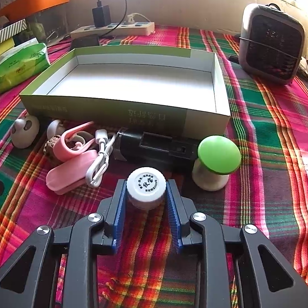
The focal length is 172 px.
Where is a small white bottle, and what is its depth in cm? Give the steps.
Position in the image: (145, 191)
Opposite edges: (141, 209), (150, 167)
Apparent span = sqrt((150 - 141)^2 + (209 - 167)^2) = 43 px
Physical span ≈ 2.9 cm
Depth = focal length * physical span / apparent span = 172 * 2.9 / 43 = 11.6 cm
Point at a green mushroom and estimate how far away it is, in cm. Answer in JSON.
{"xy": [219, 155], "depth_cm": 11.1}
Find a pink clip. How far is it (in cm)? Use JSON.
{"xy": [73, 161], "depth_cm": 12.1}
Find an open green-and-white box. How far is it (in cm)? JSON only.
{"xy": [104, 110], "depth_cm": 15.7}
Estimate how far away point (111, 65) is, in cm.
26.4
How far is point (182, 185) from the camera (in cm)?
13.0
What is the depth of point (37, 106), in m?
0.174
